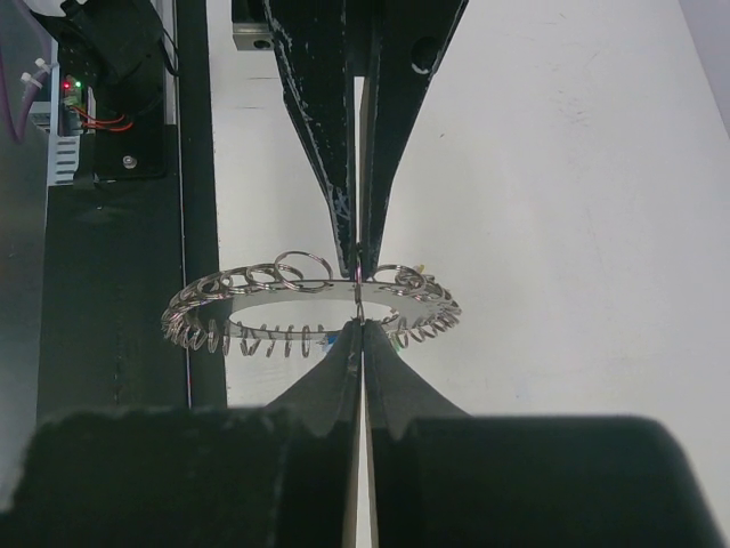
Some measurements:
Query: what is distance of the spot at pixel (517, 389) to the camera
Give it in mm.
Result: Looks like 482 mm.
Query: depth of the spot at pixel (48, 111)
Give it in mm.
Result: It's about 475 mm away.
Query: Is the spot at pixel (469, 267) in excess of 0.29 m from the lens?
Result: Yes
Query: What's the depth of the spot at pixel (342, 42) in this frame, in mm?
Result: Estimated at 118 mm.
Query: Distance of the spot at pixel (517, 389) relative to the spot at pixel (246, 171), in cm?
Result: Roughly 38.1 cm.
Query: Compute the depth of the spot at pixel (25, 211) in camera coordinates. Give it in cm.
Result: Its depth is about 44.1 cm.
